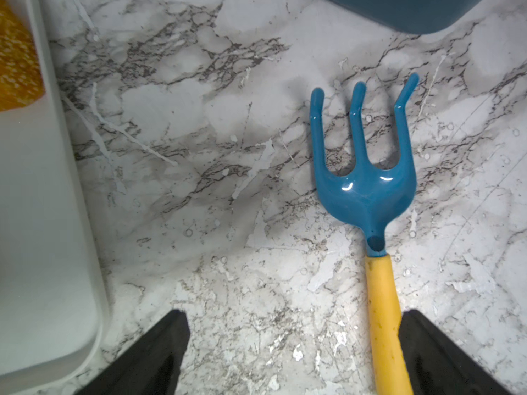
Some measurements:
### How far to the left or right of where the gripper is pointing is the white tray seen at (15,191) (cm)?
18.1 cm to the left

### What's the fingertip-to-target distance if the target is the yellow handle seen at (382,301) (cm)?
8.5 cm

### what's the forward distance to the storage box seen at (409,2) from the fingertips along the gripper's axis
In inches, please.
4.4 in

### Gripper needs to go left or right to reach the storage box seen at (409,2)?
Right

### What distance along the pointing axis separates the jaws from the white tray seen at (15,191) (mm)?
76 mm

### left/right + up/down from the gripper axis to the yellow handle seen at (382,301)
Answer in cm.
5.9 cm to the right; 4.4 cm down

